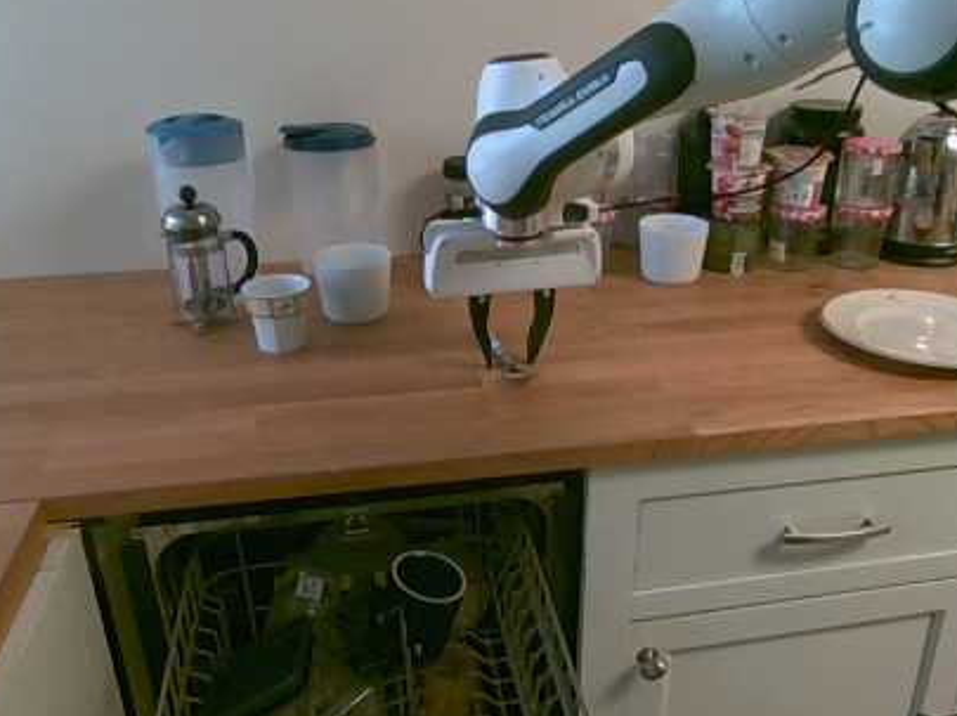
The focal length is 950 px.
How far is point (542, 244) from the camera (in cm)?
104.5
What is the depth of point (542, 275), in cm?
105.9
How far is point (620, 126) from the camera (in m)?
0.773
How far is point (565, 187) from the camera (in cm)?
87.6
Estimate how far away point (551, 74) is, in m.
0.931
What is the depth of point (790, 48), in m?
0.704
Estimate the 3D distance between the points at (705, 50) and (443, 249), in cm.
37.8
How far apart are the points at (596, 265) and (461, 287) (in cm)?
15.5
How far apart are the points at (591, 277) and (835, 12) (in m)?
0.451
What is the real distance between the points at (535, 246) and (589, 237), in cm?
6.1
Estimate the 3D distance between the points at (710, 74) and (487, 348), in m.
0.448
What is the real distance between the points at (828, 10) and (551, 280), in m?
0.457
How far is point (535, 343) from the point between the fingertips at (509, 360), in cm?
3.8
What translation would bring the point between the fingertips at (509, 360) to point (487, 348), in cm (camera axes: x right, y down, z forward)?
-2.5, -1.3, -2.7
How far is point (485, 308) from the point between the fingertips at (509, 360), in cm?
8.2
